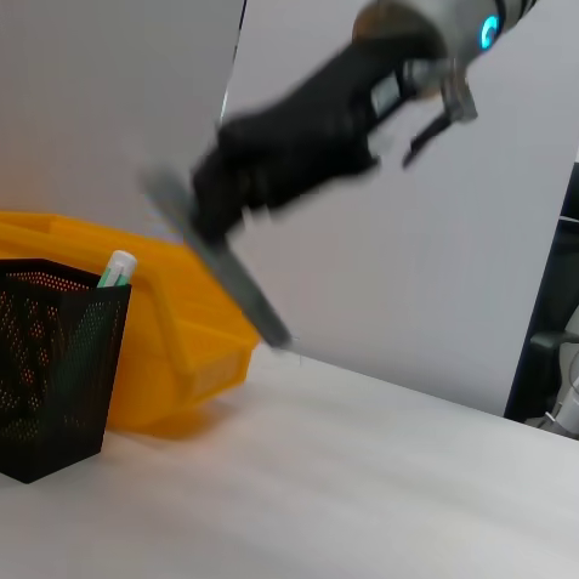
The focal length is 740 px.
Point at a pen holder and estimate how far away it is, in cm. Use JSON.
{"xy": [34, 352], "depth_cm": 40.0}
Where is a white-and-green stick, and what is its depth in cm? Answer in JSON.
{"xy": [115, 268], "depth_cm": 44.1}
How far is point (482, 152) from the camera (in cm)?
82.8
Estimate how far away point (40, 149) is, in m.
0.64
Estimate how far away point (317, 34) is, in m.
0.87
